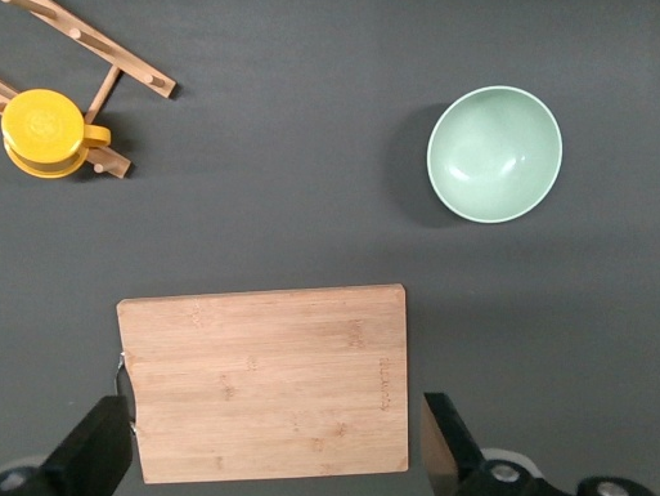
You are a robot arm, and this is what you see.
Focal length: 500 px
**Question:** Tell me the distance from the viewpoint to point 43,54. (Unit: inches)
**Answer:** It's about 20.0 in away.

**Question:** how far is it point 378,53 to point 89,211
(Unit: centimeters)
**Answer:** Looks like 36.3 cm.

